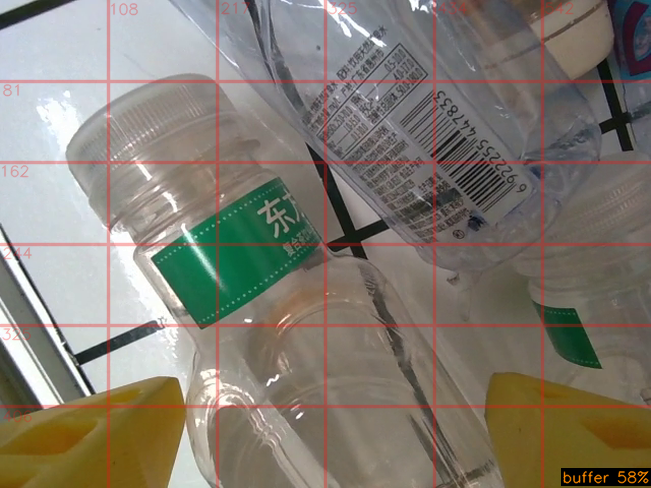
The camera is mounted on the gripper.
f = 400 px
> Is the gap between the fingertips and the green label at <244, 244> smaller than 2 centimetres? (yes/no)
no
